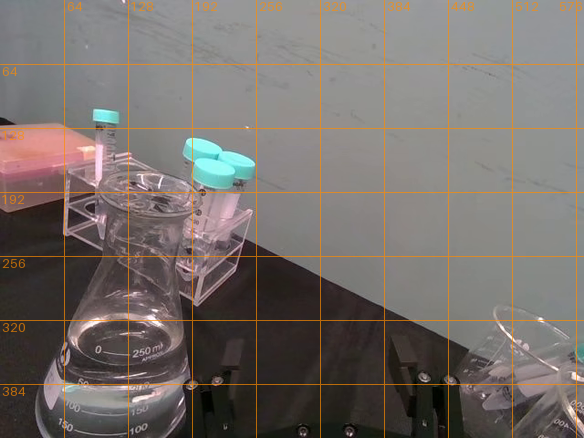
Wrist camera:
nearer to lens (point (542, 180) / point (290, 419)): Point (290, 419)
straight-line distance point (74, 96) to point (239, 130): 0.43m
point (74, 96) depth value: 0.83m
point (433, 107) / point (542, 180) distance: 0.21m
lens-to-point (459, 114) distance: 0.58m
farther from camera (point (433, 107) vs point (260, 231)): Point (260, 231)
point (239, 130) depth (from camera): 0.72m
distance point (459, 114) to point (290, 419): 0.53m
